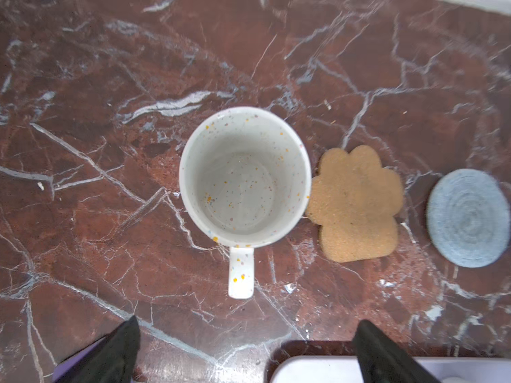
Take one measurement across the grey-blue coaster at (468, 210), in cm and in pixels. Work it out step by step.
Real span: about 10.9 cm
Edge pixels: (468, 169), (468, 267)
Span in the image = 267 - 169 = 98 px
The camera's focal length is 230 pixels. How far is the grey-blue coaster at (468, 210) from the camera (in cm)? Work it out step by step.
Depth = focal length * real span / span in the image = 230 * 10.9 / 98 = 25.6 cm
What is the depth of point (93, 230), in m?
0.239
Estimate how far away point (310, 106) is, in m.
0.270
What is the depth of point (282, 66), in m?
0.270
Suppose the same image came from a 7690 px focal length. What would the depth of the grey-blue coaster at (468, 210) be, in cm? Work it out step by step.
Depth = focal length * real span / span in the image = 7690 * 10.9 / 98 = 855.3 cm
